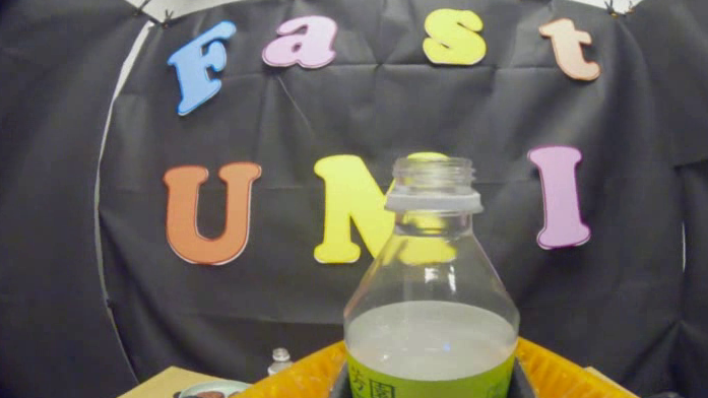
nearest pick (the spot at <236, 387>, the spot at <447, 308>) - The spot at <447, 308>.
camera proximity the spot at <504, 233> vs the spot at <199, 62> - The spot at <504, 233>.
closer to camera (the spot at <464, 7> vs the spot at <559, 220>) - The spot at <559, 220>.
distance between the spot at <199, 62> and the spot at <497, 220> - 105.7 centimeters.
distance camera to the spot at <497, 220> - 73.6 centimeters.
